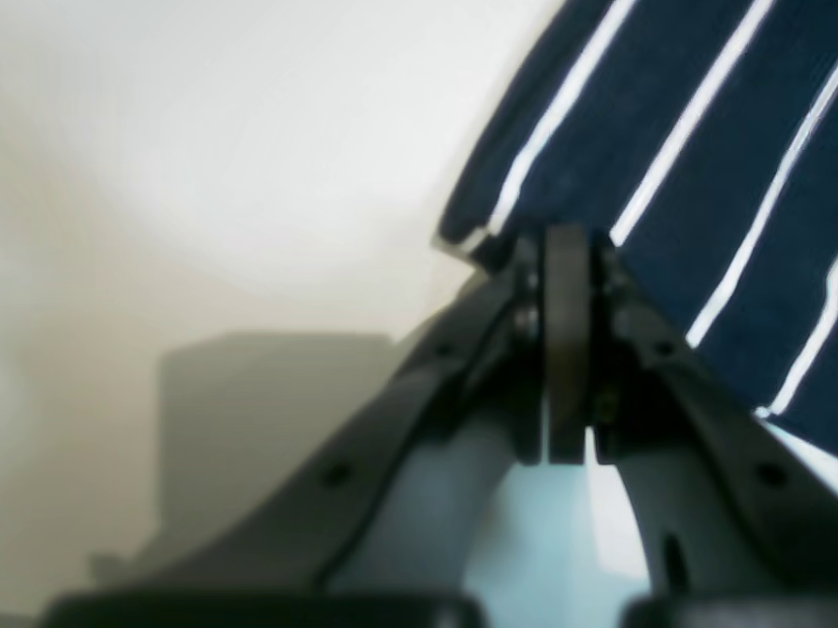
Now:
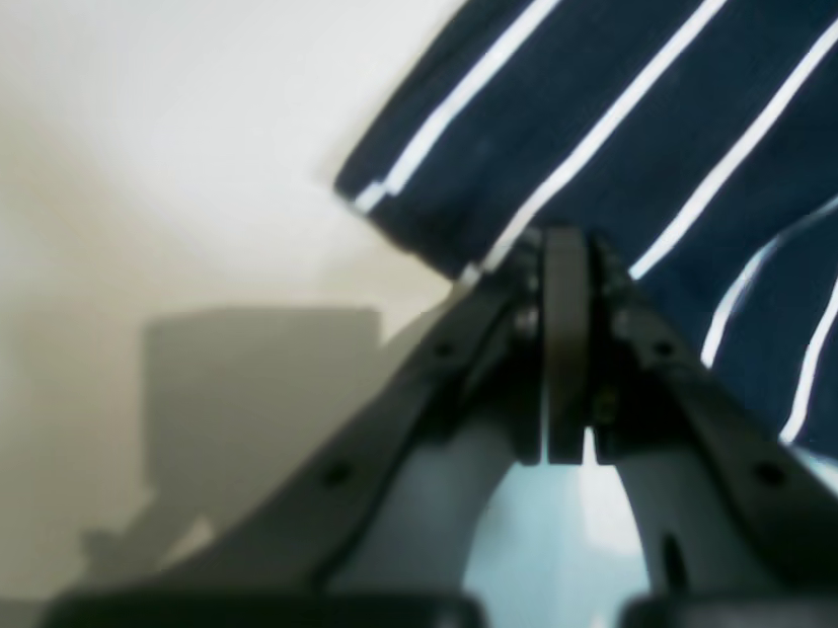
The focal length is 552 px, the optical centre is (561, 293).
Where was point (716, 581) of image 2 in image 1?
on the gripper
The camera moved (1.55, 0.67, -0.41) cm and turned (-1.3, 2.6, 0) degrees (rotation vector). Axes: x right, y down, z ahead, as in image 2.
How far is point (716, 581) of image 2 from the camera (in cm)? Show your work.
In image 1: it moves with the camera, so can't triangulate
Depth by eye ≈ 6.4 cm
